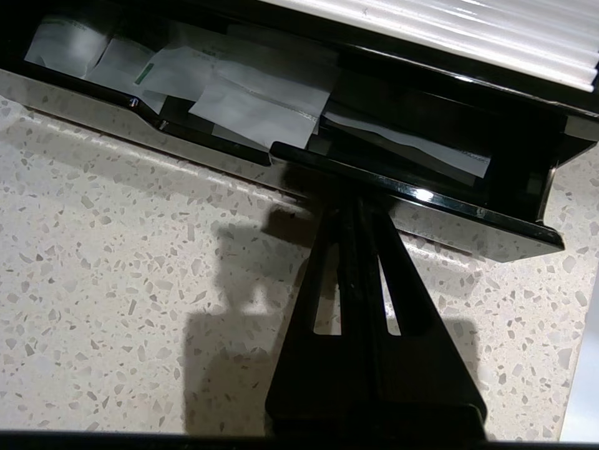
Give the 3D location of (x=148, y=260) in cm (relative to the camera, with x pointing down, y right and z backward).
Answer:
(1.5, -6.2, -17.1)

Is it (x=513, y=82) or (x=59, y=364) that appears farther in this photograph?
(x=59, y=364)

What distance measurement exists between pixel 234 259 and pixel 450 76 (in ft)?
0.349

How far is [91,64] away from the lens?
15.4 cm

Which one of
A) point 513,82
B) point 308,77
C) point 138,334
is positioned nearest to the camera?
point 513,82

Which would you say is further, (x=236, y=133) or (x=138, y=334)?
(x=138, y=334)

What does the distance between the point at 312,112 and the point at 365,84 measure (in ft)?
0.065

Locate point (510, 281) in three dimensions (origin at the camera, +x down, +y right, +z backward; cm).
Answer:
(2.3, 8.5, -15.9)

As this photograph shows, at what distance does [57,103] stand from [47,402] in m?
0.115

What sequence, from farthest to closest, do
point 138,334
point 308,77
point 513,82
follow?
1. point 138,334
2. point 308,77
3. point 513,82

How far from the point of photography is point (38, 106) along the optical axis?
16.5 centimetres

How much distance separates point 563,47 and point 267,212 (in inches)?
4.53

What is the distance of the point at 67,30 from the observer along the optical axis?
0.151 m

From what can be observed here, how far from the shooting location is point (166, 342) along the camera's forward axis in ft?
0.537

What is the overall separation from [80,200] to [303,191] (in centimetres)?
10.2

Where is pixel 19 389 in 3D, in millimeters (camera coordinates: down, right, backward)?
(65, -112, -165)

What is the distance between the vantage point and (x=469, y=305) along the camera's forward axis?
0.518ft

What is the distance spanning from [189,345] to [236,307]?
0.024 metres

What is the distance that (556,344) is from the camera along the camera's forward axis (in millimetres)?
152

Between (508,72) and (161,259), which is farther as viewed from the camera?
(161,259)

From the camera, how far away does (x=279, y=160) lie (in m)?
0.120

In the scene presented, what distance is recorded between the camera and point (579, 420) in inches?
10.31

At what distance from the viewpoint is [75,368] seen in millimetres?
165
